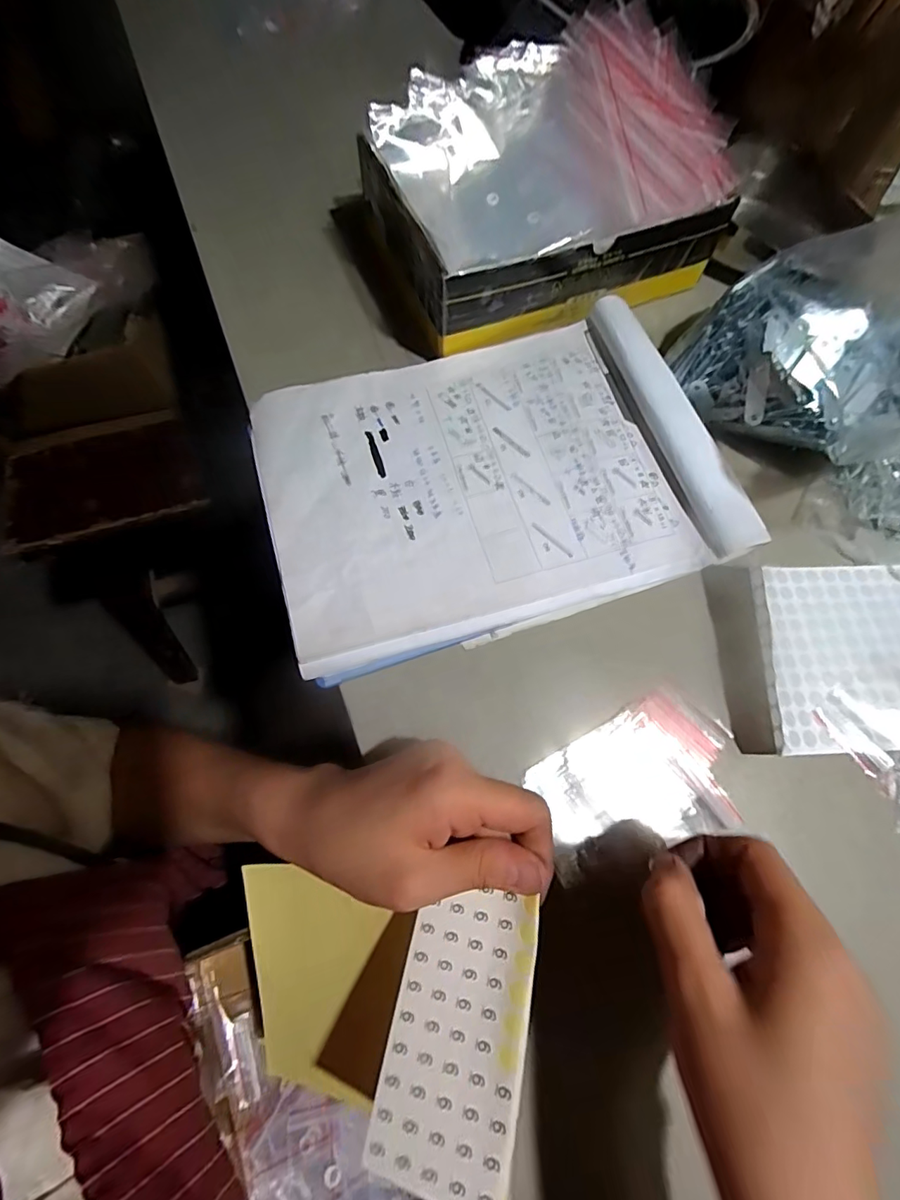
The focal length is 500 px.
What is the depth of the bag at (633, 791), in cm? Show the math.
Edges: (528, 789), (723, 726)
Real size ≈ 12.0 cm
Apparent size = √((723 − 528)² + (789 − 726)²) = 205 px
Depth = focal length × real size / apparent size = 500 × 12.0 / 205 = 29.3 cm
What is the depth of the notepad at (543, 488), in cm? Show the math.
Edges: (274, 557), (710, 432)
Real size ≈ 31.7 cm
Apparent size = √((710 − 274)² + (557 − 432)²) = 454 px
Depth = focal length × real size / apparent size = 500 × 31.7 / 454 = 34.9 cm
